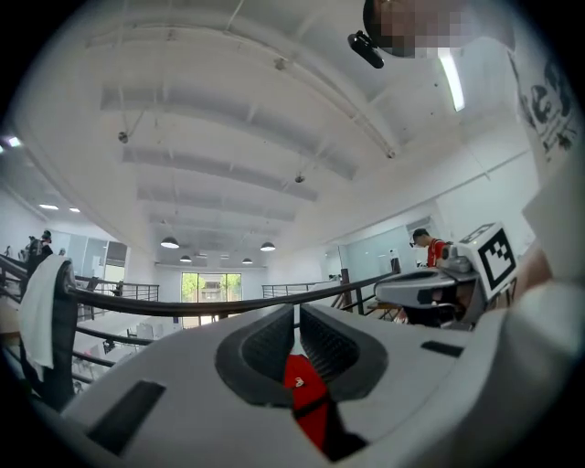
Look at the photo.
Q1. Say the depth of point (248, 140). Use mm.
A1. 2436 mm

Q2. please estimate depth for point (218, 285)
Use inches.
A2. 274.4 in

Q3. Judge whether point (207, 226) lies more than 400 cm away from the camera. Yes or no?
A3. Yes

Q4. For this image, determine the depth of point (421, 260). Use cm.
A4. 368.9 cm

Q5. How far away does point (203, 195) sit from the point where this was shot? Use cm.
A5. 383.2 cm

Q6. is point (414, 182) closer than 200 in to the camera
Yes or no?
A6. Yes

